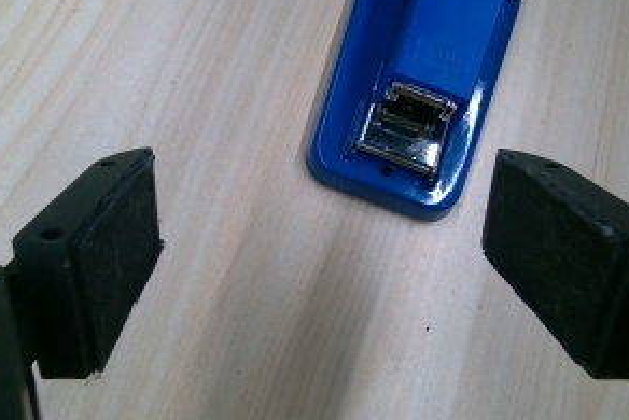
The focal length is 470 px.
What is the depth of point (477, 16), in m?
0.12
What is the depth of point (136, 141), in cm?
15.0
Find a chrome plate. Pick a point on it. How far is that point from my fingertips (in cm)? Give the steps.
Where the fingertips would meet: pixel (332, 187), depth: about 11.2 cm
Chrome plate: pixel (406, 121), depth: about 13.8 cm
Ahead = object depth - fingertip depth = 13.8 - 11.2 = 2.6 cm
Right of the fingertips: about 2.4 cm
Down from the fingertips: about -1.9 cm
Distance = sqrt(ahead^2 + right^2 + down^2) = sqrt(2.6^2 + 2.4^2 + (-1.9)^2) = 4.0 cm
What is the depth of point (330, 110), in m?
0.15
